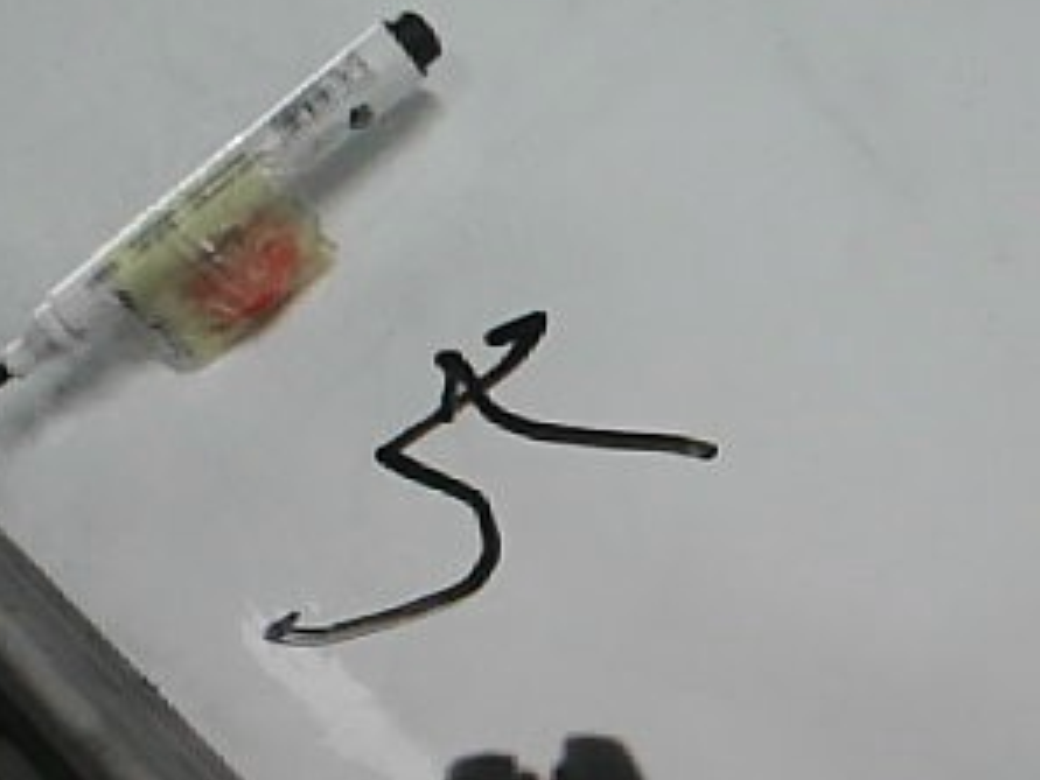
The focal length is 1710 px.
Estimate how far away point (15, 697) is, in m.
0.38
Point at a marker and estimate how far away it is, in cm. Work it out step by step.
Location: (208, 264)
Opposite edges: (185, 180), (284, 303)
Span in the image = √((284 − 185)² + (303 − 180)²) = 158 px
True span ≈ 3.6 cm
Distance from the camera = focal length × true span ÷ span in the image = 1710 × 3.6 ÷ 158 = 39.0 cm
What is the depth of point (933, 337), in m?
0.33
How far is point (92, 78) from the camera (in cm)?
45.7
